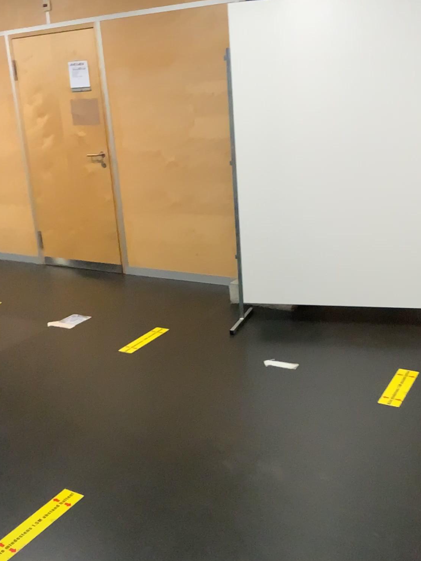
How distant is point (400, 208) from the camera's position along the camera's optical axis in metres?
3.48

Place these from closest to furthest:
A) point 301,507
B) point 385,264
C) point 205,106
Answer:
1. point 301,507
2. point 385,264
3. point 205,106

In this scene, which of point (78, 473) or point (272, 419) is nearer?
point (78, 473)

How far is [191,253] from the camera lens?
486 centimetres

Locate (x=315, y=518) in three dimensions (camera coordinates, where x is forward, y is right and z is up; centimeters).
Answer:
(211, 37, -83)

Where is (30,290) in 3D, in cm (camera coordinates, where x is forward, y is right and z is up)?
(486, -144, -7)

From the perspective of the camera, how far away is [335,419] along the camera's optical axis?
272 cm

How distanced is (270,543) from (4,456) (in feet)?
4.11

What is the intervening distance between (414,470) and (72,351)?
7.00 ft

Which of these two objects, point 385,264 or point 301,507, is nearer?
point 301,507

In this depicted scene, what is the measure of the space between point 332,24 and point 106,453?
2513 millimetres

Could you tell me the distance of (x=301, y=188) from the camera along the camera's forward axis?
3.60m

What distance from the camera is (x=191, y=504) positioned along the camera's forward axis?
2236mm

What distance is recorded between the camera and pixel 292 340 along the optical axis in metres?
3.61

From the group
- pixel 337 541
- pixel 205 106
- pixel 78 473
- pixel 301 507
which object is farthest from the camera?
pixel 205 106

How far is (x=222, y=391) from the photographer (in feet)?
10.1

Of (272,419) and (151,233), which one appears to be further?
(151,233)

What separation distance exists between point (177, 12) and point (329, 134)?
1.68m

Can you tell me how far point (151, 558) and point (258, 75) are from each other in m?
2.59

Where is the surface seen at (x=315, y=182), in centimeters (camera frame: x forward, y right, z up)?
(357, 63, 59)

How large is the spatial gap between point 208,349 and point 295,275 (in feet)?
2.40

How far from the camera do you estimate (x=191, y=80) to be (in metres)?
4.44

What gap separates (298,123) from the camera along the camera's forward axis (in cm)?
348
